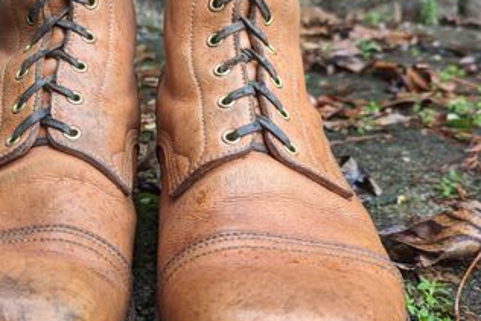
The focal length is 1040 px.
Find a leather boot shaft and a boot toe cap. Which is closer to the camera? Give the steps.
Leather boot shaft: at (55, 28), depth ~ 55.5 cm
Boot toe cap: at (282, 318), depth ~ 42.6 cm
Comparison: 42.6 < 55.5
Answer: boot toe cap
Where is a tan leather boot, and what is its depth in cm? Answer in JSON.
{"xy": [259, 189], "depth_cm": 50.0}
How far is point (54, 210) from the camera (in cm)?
48.2
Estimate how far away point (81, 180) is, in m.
0.507
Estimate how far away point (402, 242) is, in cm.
57.0
